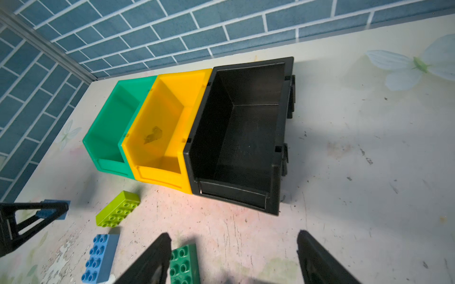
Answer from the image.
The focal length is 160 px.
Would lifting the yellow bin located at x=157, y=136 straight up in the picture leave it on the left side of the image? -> yes
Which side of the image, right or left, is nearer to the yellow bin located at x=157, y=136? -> left
